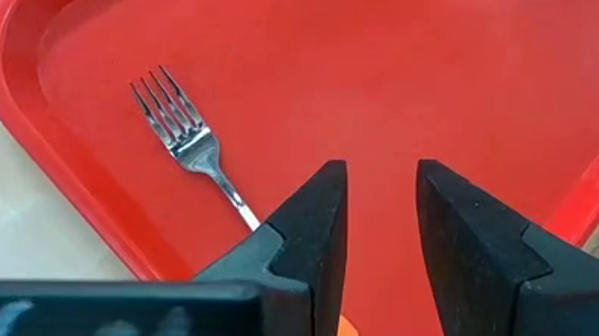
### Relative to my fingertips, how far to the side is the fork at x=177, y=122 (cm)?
10.7 to the left

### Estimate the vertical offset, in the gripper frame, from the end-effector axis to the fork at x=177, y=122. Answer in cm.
5.4 down

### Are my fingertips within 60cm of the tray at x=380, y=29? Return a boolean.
true

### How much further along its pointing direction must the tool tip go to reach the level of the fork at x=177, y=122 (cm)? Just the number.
16.5

